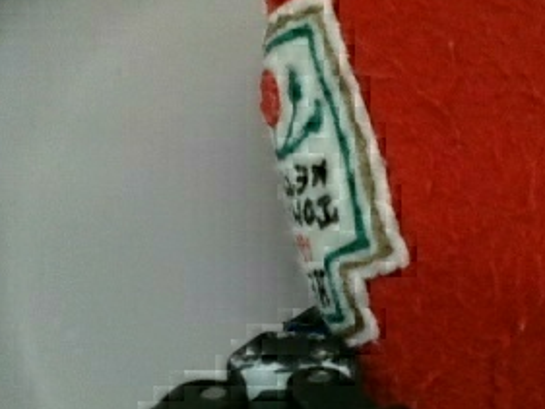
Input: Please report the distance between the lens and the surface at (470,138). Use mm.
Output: 112 mm
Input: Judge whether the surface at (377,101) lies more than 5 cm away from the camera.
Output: yes
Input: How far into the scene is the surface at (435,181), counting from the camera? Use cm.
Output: 11.3 cm
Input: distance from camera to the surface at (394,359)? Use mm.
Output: 121 mm
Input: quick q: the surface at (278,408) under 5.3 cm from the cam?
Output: no
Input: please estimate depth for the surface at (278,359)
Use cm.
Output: 11.9 cm
